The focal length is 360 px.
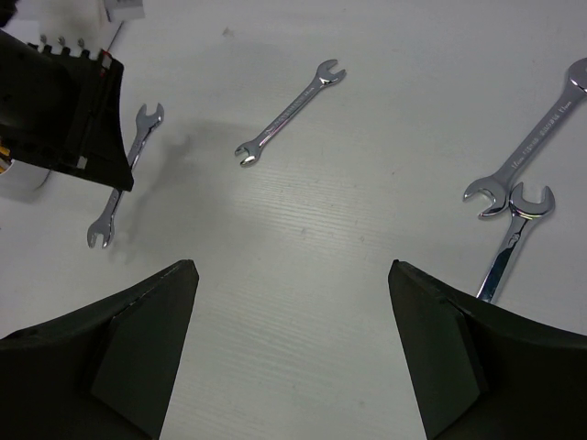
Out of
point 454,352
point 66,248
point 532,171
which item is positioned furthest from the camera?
point 66,248

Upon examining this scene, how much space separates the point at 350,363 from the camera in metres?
0.281

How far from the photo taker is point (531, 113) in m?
0.314

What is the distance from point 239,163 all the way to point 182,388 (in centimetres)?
21.3

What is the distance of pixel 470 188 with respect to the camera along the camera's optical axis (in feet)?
0.995

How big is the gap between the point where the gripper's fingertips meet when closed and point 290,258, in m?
0.173

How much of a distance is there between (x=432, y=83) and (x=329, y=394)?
0.965 feet

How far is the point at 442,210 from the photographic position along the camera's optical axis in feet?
0.997

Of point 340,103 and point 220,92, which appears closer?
point 340,103

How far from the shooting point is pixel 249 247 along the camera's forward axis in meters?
0.333

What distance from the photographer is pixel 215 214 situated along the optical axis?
35.3 cm

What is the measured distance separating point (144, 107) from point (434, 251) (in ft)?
1.132

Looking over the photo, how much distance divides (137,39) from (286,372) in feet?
1.447

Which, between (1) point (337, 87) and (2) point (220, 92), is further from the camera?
(2) point (220, 92)

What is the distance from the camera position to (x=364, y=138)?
34.3 cm

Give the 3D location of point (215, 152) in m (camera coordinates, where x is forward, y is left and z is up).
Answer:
(0.377, 0.078, 0.069)

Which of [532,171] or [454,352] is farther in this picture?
[532,171]

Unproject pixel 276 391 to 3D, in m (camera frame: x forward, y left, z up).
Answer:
(0.287, 0.011, -0.138)

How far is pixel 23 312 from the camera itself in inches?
14.42

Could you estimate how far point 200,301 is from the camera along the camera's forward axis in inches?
12.86

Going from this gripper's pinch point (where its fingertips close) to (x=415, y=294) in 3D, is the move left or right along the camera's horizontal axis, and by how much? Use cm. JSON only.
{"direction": "right", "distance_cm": 4.0}

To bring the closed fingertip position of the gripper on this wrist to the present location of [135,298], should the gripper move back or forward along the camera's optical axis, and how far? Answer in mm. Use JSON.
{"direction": "back", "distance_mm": 49}

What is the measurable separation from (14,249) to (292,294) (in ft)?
1.052

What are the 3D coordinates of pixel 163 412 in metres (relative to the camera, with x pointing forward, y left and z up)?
(0.114, 0.040, -0.062)

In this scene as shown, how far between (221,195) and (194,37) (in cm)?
22.2

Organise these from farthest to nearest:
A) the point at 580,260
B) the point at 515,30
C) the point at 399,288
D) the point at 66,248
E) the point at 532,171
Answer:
the point at 66,248
the point at 515,30
the point at 532,171
the point at 580,260
the point at 399,288

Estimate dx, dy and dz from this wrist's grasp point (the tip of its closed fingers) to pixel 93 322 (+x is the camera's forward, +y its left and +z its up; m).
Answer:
(-0.066, 0.046, -0.003)
